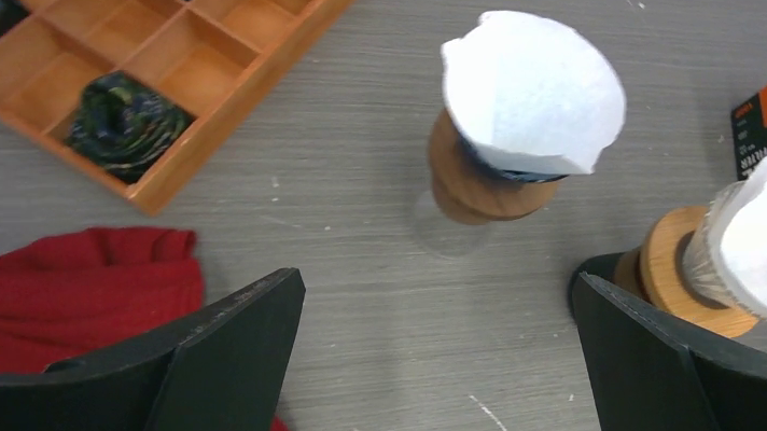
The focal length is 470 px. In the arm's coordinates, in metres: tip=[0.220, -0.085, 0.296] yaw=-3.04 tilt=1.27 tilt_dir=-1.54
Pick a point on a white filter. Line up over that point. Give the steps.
White filter: at (558, 87)
Where the gripper would land: (369, 368)
Offset right in the image ≈ 0.082 m
Offset up in the image ≈ 0.132 m
Image right, in the arm's axes = (cos(yaw), sin(yaw)) = (cos(-3.04), sin(-3.04)) = (-0.995, -0.101)
Image up, in the arm's axes = (-sin(yaw), cos(yaw)) = (0.101, -0.995)
Move = offset right · image right + offset up · image up = 0.082 · (-0.995, -0.101) + 0.132 · (0.101, -0.995) = (-0.068, -0.140) m
Target = tip + move = (0.220, -0.085) + (-0.068, -0.140) = (0.152, -0.225) m
Distance to move = √((-0.068)² + (-0.140)²) = 0.156 m
Lined up already (within 0.02 m)? 0.156 ≥ 0.02, so no
